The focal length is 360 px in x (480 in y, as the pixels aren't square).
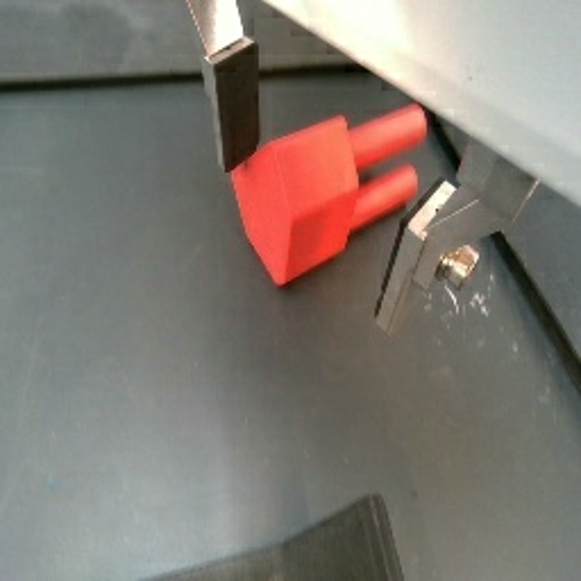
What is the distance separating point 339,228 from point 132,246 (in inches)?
4.40

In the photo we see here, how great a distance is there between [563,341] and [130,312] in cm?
21.3

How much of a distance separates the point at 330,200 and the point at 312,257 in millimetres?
26

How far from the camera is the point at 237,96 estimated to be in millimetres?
144

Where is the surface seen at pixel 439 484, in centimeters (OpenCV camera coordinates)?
(6.3, 5.8, 14.3)

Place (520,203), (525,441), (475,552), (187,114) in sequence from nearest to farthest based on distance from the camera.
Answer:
(520,203) < (475,552) < (525,441) < (187,114)

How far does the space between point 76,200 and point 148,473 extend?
136mm

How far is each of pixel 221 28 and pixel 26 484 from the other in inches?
5.92

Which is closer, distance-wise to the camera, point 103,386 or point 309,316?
point 103,386

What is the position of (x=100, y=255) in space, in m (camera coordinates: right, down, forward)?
(-0.098, -0.015, 0.190)

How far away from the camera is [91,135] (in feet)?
0.78

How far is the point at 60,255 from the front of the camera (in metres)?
0.19

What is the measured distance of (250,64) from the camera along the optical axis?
0.463 ft

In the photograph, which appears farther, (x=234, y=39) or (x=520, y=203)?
(x=234, y=39)

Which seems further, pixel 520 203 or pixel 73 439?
pixel 73 439

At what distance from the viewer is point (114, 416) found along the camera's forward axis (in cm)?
14.9

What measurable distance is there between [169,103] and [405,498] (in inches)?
9.61

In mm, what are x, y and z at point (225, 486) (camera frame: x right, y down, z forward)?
(-23, 57, 139)

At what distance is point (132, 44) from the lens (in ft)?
0.85

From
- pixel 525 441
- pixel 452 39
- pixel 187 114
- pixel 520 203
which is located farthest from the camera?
pixel 187 114

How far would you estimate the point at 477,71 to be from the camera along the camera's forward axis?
6.2 centimetres

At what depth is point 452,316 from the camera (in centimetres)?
18.4

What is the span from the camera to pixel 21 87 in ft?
0.84
